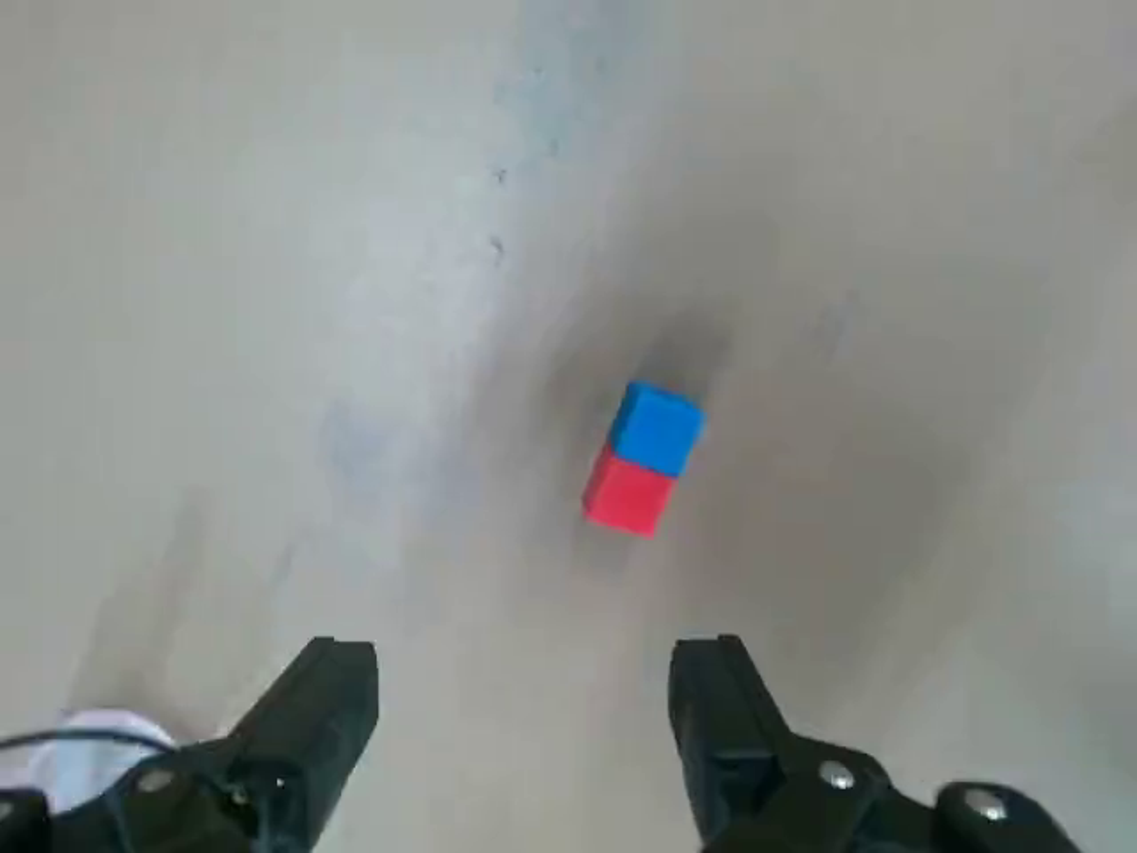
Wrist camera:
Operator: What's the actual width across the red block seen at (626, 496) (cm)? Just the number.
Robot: 4.0
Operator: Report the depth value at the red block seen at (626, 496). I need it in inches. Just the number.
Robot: 13.6
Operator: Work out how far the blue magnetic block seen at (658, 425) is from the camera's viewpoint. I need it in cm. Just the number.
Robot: 33.7
